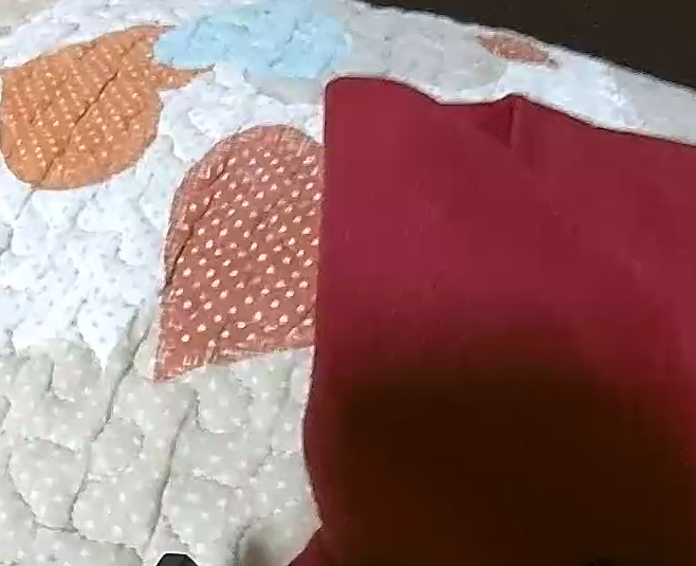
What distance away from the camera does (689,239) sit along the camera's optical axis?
0.611 ft

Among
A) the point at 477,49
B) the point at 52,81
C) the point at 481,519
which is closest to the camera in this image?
the point at 481,519

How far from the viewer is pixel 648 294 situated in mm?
161

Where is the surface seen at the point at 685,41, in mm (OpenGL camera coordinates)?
(174, 137, -300)

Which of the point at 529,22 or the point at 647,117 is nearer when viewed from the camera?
the point at 647,117

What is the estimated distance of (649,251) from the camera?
17.9cm

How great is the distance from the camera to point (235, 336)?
184 millimetres

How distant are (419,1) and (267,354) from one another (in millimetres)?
241

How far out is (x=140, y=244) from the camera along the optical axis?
7.95 inches

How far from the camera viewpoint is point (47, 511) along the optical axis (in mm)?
148

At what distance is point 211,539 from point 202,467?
0.76 inches

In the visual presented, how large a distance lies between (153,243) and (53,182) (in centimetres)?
5.4

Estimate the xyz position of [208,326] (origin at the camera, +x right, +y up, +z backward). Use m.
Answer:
(-0.040, -0.012, -0.184)

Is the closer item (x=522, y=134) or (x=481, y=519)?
(x=481, y=519)

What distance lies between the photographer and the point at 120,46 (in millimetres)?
276

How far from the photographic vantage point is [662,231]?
18.6 cm

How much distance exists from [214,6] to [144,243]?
0.552ft

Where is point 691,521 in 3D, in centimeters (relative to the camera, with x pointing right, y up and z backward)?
(7.6, -5.0, -12.3)

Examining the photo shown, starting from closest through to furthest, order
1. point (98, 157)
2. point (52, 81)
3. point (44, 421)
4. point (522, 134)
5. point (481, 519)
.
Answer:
point (481, 519) → point (44, 421) → point (522, 134) → point (98, 157) → point (52, 81)

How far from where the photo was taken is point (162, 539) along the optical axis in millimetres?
146

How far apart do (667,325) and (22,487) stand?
0.175 m

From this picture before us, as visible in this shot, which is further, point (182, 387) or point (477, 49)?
point (477, 49)

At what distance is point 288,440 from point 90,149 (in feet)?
0.455
